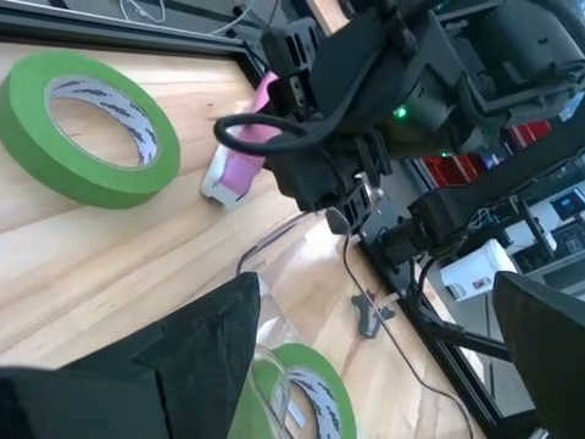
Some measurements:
If I want to set a napkin beside the green tape roll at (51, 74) on the side away from the pink stapler, which side of the green tape roll is that in the image, right or left?
Answer: left
If the camera were centred on the green tape roll and should pan to centre the pink stapler, which pan direction would be an error, left or right?
Answer: left
If the photo is rotated 90 degrees clockwise, which ends up farther right: the pink stapler or the green tape roll?
Answer: the green tape roll
If detections are sorted by top-left-origin y in descending order, which comes first, the green tape roll or the pink stapler?
Answer: the pink stapler
